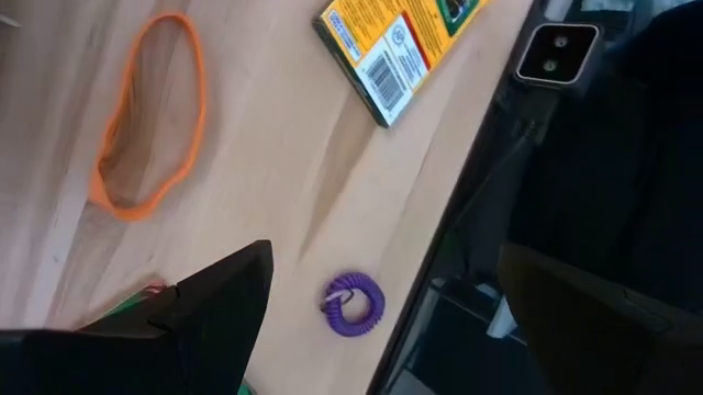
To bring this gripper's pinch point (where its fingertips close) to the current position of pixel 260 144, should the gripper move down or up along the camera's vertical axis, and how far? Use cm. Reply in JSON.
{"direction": "up", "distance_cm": 4.6}

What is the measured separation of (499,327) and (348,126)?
67.2cm

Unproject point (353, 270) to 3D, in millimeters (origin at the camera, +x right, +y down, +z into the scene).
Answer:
(0, 47, 239)

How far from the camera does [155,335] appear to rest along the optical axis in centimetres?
5.7

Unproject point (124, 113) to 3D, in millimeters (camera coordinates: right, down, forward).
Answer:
(-84, -32, 129)

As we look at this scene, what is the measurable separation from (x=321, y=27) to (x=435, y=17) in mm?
74

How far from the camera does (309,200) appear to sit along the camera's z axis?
0.197 metres

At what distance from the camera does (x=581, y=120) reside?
1.961 feet

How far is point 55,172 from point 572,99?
0.304 metres

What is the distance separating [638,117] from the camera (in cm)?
56.6

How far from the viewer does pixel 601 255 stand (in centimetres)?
56.3

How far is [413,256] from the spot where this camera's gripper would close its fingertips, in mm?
175

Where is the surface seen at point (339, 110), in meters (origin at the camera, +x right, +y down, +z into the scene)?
(-0.007, -0.048, 0.190)

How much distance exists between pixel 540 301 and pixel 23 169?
161mm

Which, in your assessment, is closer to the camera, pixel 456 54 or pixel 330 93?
pixel 330 93

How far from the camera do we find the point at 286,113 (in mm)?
171

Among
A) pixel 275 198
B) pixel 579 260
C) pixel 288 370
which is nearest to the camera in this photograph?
pixel 275 198

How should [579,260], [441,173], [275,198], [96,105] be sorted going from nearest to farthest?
[96,105] → [275,198] → [441,173] → [579,260]

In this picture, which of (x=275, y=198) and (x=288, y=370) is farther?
(x=288, y=370)

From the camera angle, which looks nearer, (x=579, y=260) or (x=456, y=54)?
(x=456, y=54)

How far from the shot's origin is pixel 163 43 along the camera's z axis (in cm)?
13.0

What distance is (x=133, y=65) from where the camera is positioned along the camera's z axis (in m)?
0.126

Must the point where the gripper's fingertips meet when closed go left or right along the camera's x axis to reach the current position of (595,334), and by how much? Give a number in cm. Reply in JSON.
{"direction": "right", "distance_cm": 3.7}

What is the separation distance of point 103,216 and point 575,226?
0.638m

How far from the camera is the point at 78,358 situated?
0.134 ft

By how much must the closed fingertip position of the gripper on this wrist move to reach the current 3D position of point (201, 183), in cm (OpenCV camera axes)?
(-7.7, -2.6, 4.6)

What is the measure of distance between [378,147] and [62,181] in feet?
0.500
